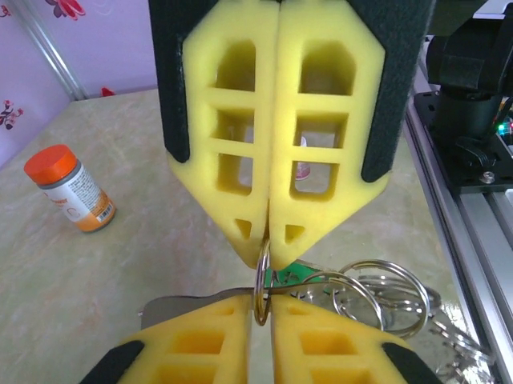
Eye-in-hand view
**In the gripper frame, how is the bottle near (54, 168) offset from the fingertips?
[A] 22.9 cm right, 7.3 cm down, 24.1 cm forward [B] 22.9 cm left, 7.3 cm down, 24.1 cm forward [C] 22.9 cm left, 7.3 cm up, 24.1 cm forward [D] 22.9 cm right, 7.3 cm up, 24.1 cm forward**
B

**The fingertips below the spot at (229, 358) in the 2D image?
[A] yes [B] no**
B

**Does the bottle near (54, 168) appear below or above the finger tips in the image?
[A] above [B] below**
A

